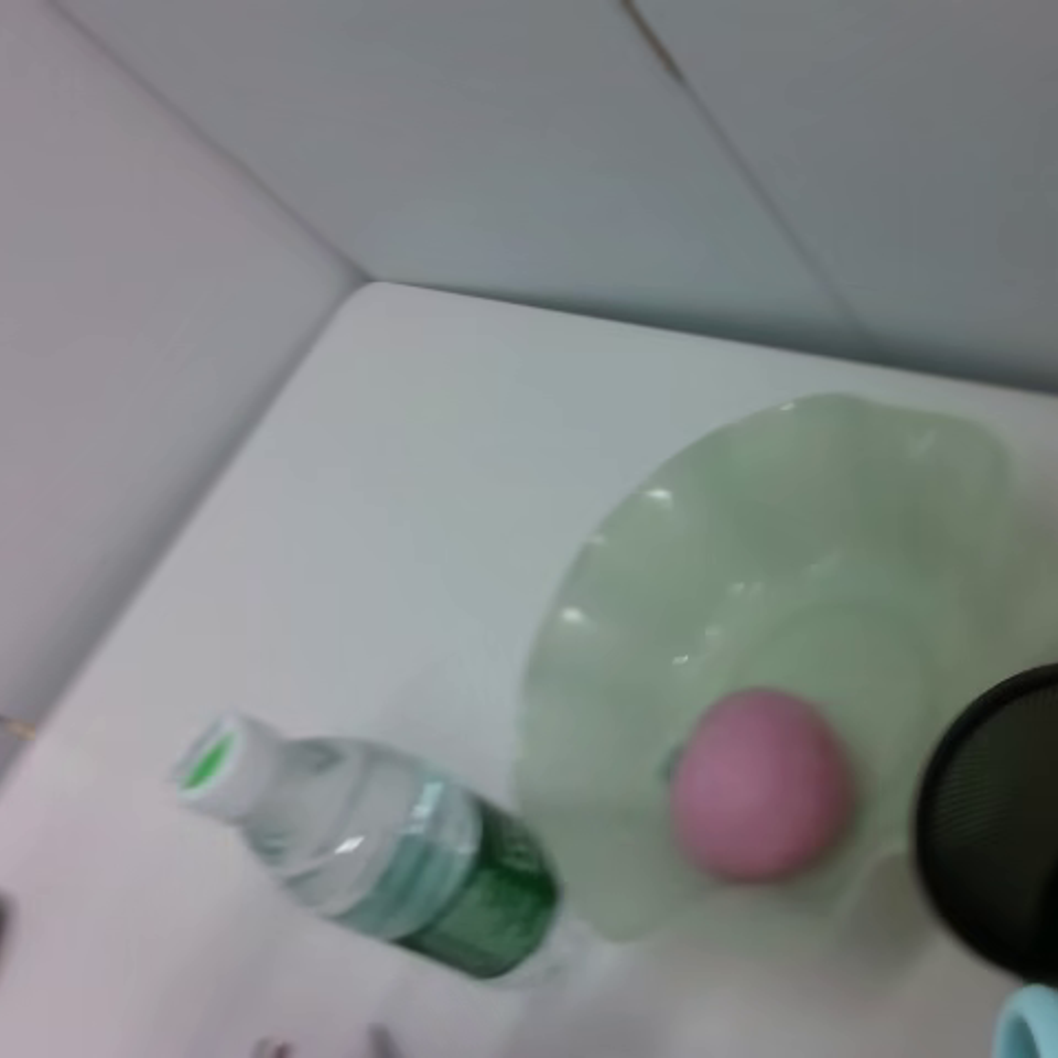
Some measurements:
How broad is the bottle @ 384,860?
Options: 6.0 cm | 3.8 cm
6.0 cm
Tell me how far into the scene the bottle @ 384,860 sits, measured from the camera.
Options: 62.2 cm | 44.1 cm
44.1 cm
